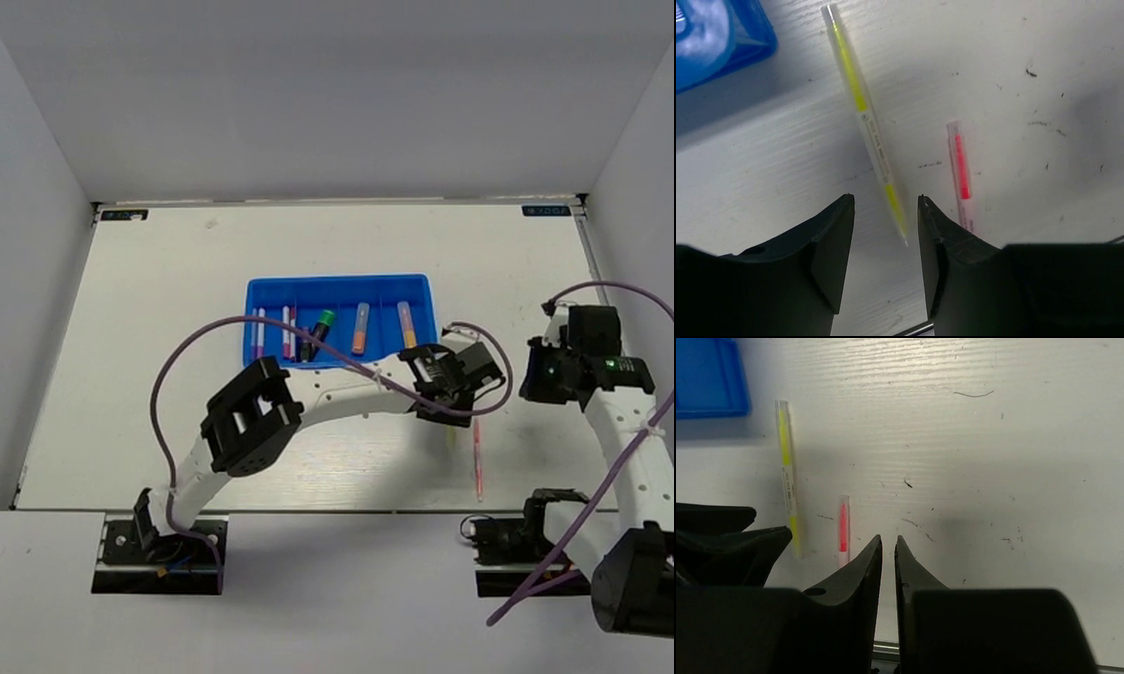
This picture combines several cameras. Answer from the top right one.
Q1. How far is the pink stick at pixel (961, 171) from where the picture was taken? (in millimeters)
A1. 187 millimeters

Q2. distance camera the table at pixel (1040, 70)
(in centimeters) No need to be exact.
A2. 17 centimeters

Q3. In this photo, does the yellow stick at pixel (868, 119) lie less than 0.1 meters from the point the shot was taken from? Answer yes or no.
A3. No

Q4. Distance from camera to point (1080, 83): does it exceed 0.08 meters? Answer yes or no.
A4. Yes

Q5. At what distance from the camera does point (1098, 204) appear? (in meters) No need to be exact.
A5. 0.23 meters

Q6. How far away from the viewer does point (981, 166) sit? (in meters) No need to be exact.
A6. 0.19 meters

